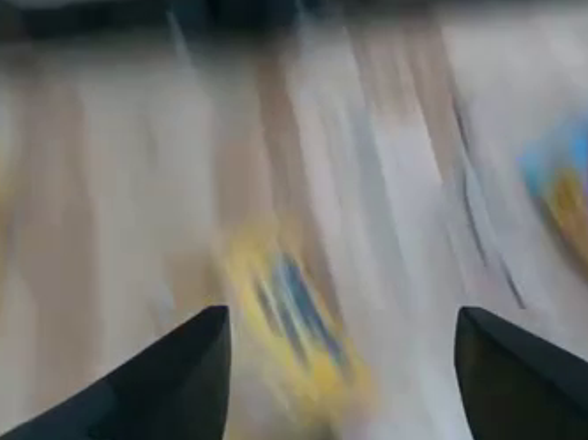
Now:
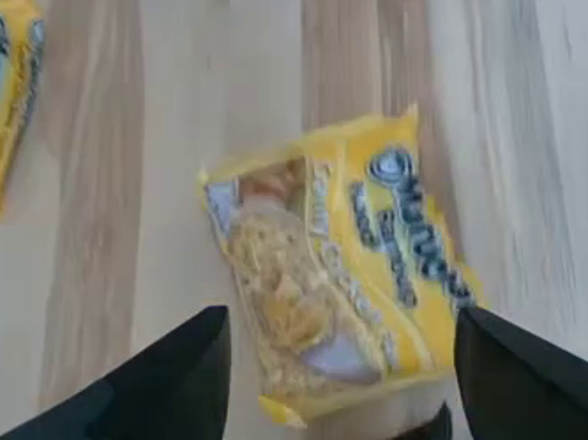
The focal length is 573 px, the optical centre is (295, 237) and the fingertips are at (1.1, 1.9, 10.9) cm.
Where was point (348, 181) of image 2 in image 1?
[257, 284]
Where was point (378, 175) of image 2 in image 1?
[279, 279]
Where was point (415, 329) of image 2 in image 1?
[312, 386]
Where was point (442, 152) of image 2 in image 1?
[322, 260]
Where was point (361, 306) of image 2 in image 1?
[273, 372]
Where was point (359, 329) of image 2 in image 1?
[273, 388]
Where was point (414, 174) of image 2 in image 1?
[303, 276]
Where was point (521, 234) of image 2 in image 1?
[383, 312]
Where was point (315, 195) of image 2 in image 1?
[234, 297]
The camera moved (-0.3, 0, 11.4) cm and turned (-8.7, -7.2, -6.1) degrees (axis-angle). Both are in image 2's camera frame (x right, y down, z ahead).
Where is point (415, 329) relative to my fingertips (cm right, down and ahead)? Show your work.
In image 1: (312, 386)
Lens distortion: small
With the camera's turn undone = (312, 386) rotated by (8.7, 7.2, 6.1) degrees = (372, 302)
Disparity in x = 372 - 415 = -43 px
Pixels from centre = 372 - 295 = 77 px
Depth = (focal length * move right - pixels from centre * move ahead) / disparity = (573 * (-0.3) - 77 * 11.4) / (-43) = (-171.9 - 877.8) / (-43) = -1049.7 / (-43) = 24.4 cm
Right of the camera = (x - centre x) * depth / focal length = (415 - 295) * 24.4 / 573 = 5.1 cm
Down from the camera = (y - centre y) * depth / focal length = (329 - 237) * 24.4 / 573 = 3.9 cm
From the fingertips = (right, down, depth) - fingertips = (5.1, 3.9, 24.4) - (1.1, 1.9, 10.9) = (4.0, 2.0, 13.5) cm
Between the fingers? no
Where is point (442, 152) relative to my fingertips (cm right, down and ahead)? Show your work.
In image 1: (322, 260)
Lens distortion: small
With the camera's turn undone = (322, 260) rotated by (8.7, 7.2, 6.1) degrees = (397, 179)
Disparity in x = 397 - 442 = -45 px
Pixels from centre = 397 - 295 = 102 px
Depth = (focal length * move right - pixels from centre * move ahead) / disparity = (573 * (-0.3) - 102 * 11.4) / (-45) = (-171.9 - 1162.8) / (-45) = -1334.7 / (-45) = 29.7 cm
Right of the camera = (x - centre x) * depth / focal length = (442 - 295) * 29.7 / 573 = 7.6 cm
Down from the camera = (y - centre y) * depth / focal length = (152 - 237) * 29.7 / 573 = -4.4 cm
From the fingertips = (right, down, depth) - fingertips = (7.6, -4.4, 29.7) - (1.1, 1.9, 10.9) = (6.5, -6.3, 18.8) cm
Between the fingers? no
